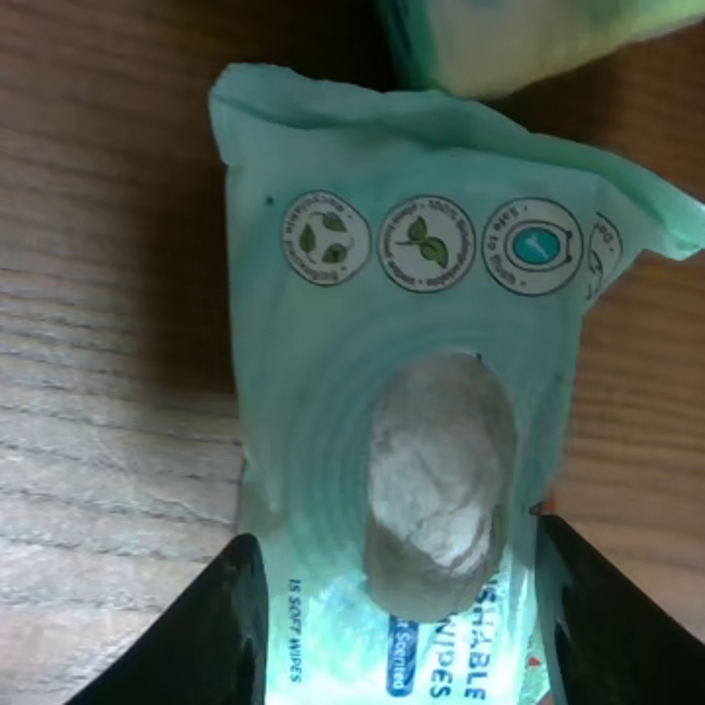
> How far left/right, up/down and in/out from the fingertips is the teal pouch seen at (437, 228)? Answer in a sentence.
Along the gripper's own axes, the teal pouch seen at (437, 228) is offset from the fingertips by 0.8cm to the right, 5.0cm up and 1.3cm forward.
